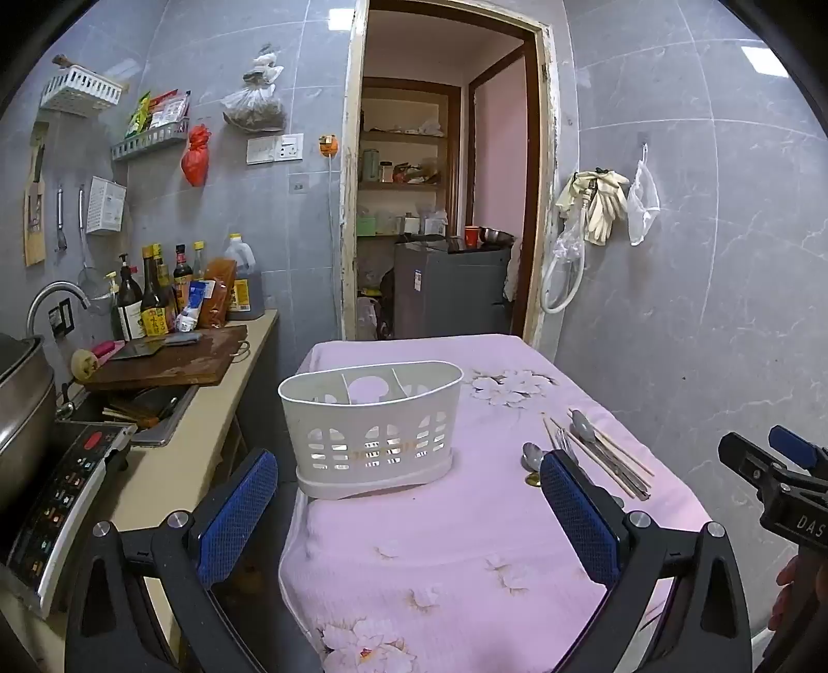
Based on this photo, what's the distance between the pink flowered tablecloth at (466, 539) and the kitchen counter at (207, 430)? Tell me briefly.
About 375 millimeters.
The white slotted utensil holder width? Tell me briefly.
Close to 173 millimeters.
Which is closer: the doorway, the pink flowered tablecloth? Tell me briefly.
The pink flowered tablecloth, I think.
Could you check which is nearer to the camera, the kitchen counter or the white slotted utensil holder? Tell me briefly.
Looks like the white slotted utensil holder.
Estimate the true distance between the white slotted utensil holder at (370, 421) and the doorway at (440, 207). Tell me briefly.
About 2236 millimeters.
